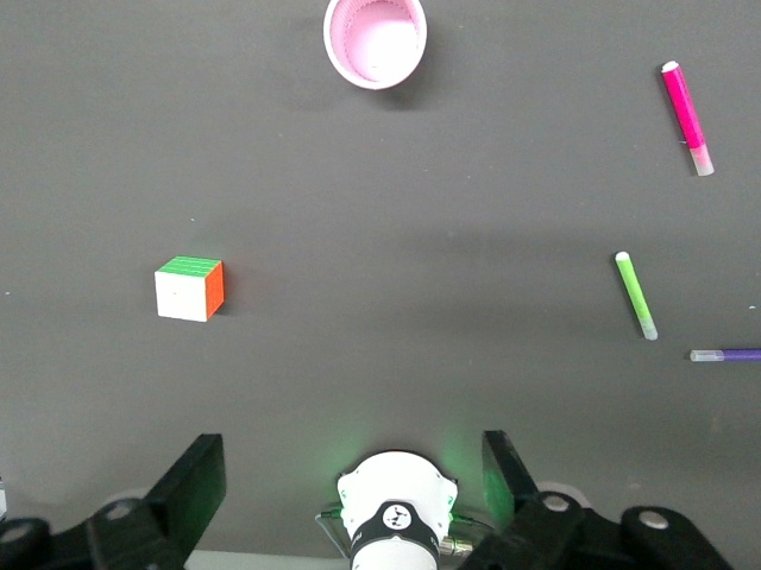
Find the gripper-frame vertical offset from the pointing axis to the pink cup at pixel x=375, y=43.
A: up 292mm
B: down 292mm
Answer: A
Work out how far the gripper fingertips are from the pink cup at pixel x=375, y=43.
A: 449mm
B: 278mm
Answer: A
